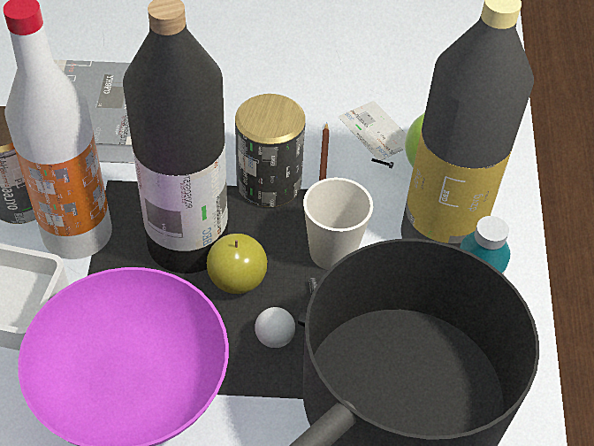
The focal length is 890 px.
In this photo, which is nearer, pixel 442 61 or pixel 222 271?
pixel 442 61

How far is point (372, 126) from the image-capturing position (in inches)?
42.73

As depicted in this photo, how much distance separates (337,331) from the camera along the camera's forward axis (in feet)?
2.946

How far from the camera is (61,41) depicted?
1164 millimetres

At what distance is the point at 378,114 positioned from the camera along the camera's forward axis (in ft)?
3.603

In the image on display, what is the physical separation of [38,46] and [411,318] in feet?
1.462

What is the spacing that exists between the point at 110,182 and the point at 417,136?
1.150 ft

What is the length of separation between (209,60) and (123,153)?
0.939ft

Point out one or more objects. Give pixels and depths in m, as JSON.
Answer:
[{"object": "bottle", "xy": [178, 141], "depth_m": 0.783}, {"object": "tray", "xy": [5, 293], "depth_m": 0.912}]

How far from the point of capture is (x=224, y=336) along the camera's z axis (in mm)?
830

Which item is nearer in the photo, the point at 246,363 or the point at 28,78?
the point at 28,78

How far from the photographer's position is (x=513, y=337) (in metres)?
0.825

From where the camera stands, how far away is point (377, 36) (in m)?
1.191

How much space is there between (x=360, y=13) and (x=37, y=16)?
1.912 feet

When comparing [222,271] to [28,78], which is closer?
[28,78]

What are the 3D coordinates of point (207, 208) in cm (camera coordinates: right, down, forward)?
(-8.7, -1.4, 86.9)

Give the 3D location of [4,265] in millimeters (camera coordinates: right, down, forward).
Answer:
(-308, 44, 932)

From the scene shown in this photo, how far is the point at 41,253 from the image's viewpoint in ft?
2.975
